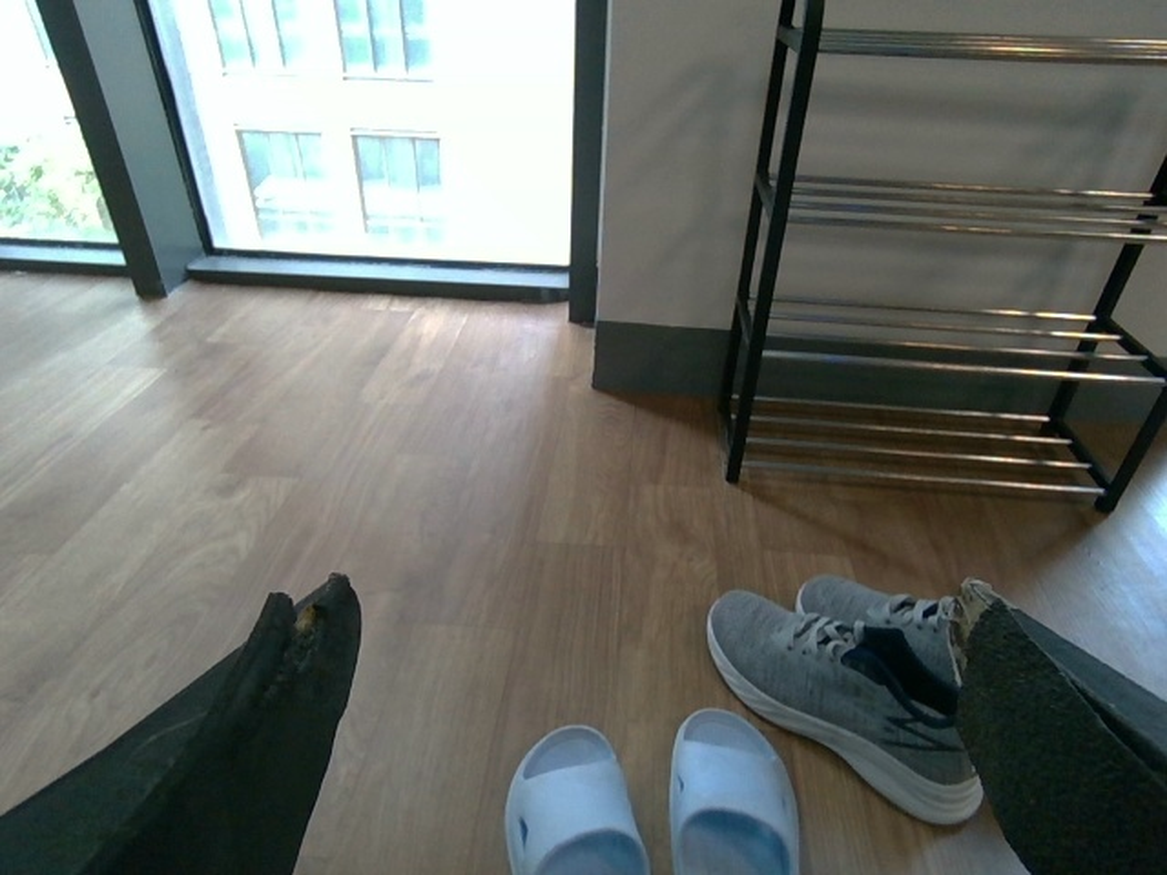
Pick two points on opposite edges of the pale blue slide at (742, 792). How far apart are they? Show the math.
Physical span ≈ 8.8 cm
Edges: (671, 792), (792, 792)
Span in pixels = 792 - 671 = 121 px
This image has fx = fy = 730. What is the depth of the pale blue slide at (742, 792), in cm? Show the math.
Distance = focal length × physical span / span in pixels = 730 × 8.8 / 121 = 53.1 cm
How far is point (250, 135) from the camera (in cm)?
156.9
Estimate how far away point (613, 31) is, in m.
0.840
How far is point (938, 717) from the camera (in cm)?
54.5
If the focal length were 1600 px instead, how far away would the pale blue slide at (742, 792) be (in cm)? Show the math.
Distance = focal length × physical span / span in pixels = 1600 × 8.8 / 121 = 116.4 cm
